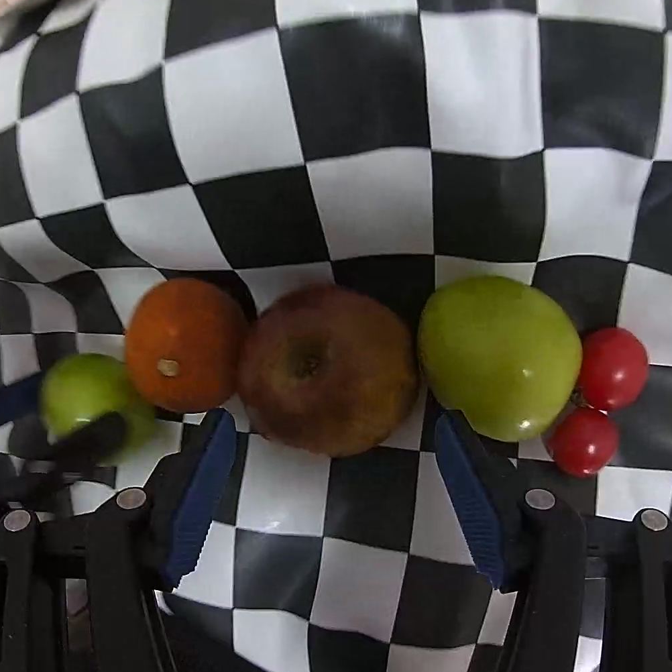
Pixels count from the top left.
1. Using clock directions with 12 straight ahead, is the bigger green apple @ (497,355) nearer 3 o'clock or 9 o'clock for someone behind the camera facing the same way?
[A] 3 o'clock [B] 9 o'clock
A
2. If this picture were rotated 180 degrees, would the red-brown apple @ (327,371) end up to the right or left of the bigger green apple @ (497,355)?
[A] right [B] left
A
